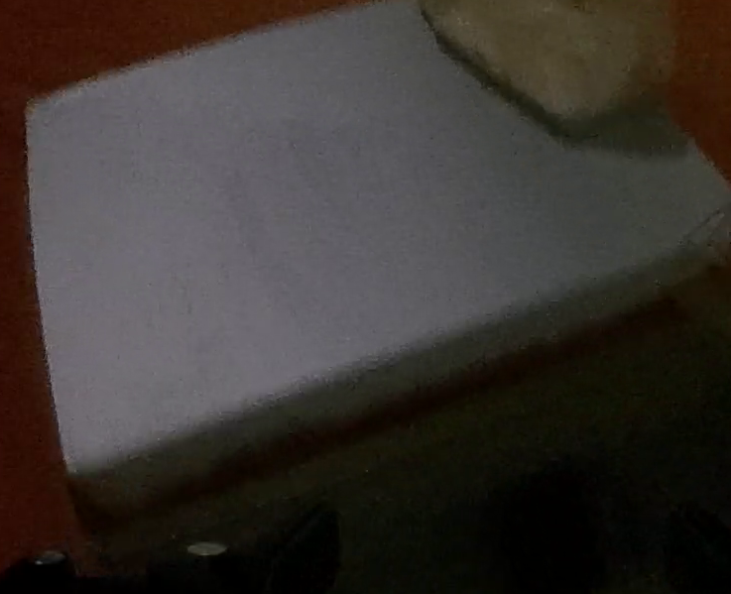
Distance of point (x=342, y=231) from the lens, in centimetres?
The depth is 37.7 centimetres.
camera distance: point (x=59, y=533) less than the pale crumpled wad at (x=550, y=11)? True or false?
true
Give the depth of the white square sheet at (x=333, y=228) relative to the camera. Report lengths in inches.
14.9 inches, roughly.
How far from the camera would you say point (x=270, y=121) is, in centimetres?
Somewhere near 41.7 centimetres.
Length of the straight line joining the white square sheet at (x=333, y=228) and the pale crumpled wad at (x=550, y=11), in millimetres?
They're about 167 millimetres apart.
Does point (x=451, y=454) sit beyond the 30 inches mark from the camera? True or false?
false
